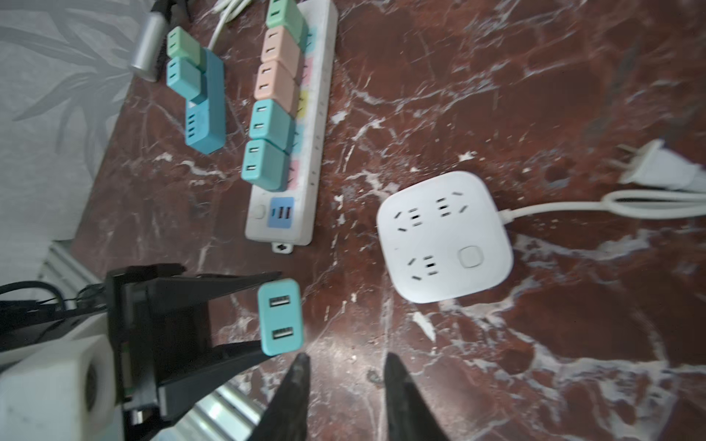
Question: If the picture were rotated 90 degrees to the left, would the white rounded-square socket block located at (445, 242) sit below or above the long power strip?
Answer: above

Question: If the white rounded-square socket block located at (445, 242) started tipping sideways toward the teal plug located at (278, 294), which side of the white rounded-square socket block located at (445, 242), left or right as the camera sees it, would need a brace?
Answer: left

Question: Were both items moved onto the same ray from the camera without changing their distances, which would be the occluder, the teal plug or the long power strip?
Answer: the teal plug

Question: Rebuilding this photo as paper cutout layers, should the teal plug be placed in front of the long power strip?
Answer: yes

